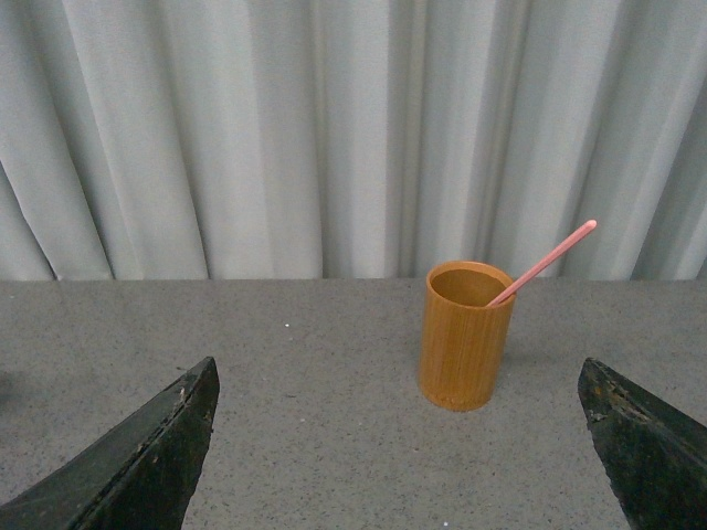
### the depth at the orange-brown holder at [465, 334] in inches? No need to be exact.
15 inches

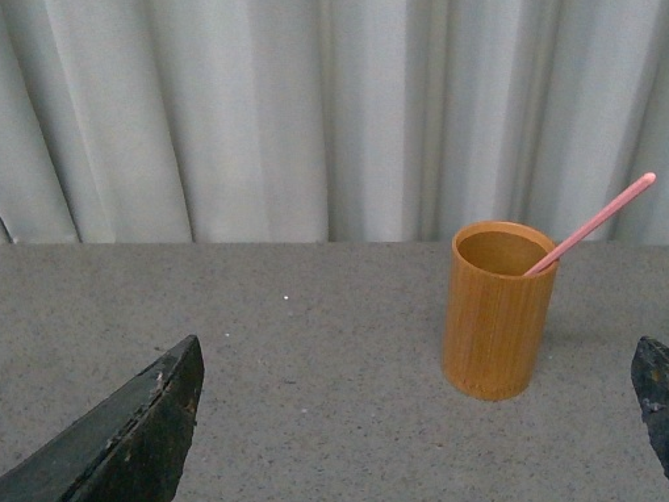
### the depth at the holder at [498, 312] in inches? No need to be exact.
15 inches

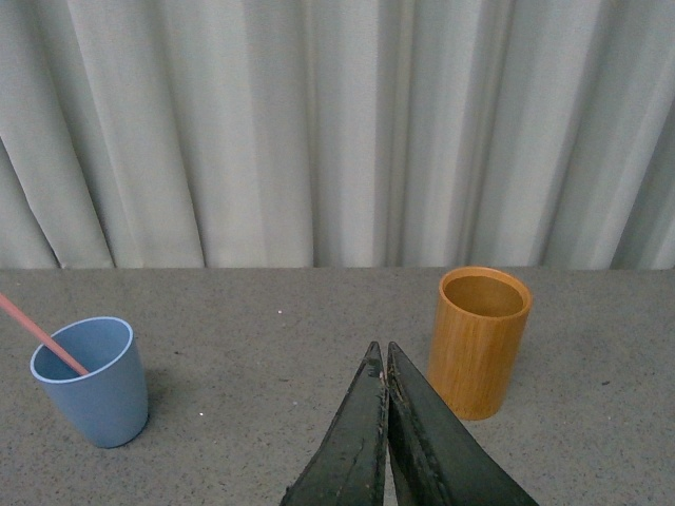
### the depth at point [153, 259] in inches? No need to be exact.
25 inches

